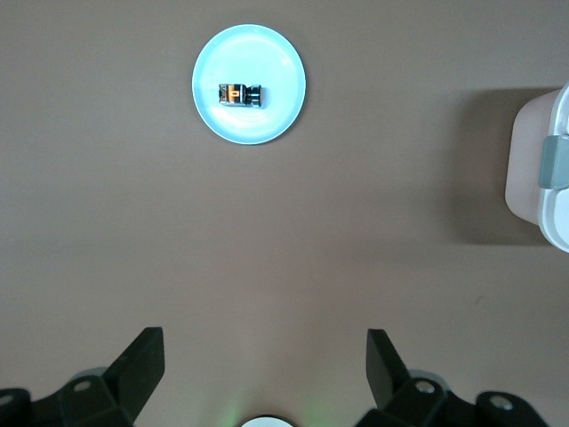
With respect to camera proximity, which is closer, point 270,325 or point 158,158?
point 158,158

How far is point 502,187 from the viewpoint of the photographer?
0.57 metres

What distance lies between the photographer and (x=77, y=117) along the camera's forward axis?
601 mm

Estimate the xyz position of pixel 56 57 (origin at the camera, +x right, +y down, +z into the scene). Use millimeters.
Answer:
(-395, -273, 584)

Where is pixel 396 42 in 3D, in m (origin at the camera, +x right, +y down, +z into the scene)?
(0.173, -0.278, 0.543)

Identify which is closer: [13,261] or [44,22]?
[44,22]

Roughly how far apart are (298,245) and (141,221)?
0.29 metres

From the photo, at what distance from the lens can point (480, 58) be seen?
1.768 ft

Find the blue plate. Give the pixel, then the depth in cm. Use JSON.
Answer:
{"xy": [267, 124], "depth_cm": 57.6}

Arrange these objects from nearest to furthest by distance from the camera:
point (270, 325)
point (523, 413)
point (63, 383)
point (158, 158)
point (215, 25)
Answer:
point (523, 413)
point (215, 25)
point (158, 158)
point (270, 325)
point (63, 383)

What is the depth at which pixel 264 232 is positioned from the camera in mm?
618

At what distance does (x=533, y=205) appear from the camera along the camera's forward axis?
47.9 centimetres

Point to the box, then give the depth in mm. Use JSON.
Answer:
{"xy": [533, 178], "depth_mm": 476}

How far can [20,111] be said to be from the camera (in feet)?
1.99

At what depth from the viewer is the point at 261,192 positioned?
1.984ft

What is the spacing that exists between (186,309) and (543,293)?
25.62 inches

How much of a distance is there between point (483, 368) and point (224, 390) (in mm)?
499

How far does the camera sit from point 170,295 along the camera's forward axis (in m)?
0.66

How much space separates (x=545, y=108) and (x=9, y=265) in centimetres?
94.1
